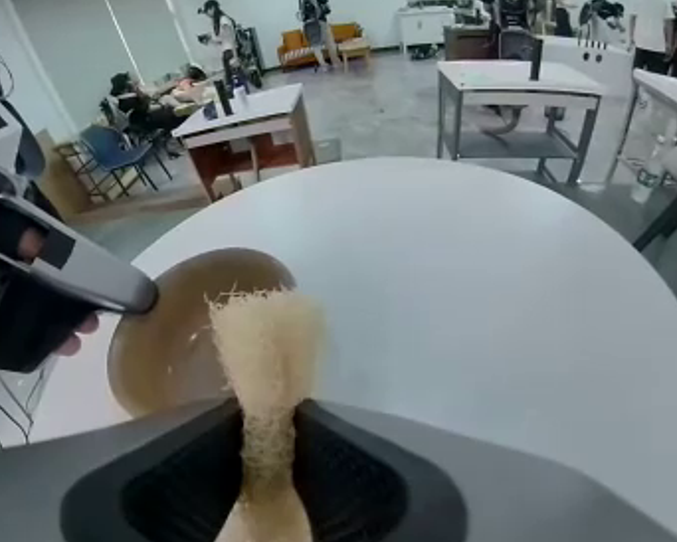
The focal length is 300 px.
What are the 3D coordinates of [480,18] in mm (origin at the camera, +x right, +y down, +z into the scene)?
(1644, -2615, 2571)

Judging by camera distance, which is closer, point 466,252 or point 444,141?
point 466,252

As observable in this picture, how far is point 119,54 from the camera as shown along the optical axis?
2772mm

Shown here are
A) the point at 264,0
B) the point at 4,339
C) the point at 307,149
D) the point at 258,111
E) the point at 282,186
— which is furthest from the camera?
the point at 264,0

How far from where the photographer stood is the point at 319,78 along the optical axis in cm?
420.7

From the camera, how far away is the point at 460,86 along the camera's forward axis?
42.45 inches

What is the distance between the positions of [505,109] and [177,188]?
2881mm

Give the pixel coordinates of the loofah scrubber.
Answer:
[262, 331]

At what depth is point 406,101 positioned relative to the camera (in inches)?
120.45

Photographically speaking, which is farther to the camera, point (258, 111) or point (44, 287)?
point (258, 111)

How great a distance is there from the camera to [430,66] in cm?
397.6

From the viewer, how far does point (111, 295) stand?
0.447 feet

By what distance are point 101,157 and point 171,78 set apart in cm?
306.0

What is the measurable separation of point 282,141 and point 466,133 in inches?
39.25

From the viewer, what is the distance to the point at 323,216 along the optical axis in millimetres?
290

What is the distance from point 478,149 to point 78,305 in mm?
1615

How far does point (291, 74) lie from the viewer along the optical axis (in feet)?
15.391

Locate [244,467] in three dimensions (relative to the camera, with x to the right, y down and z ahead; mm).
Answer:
(-31, 73, 95)
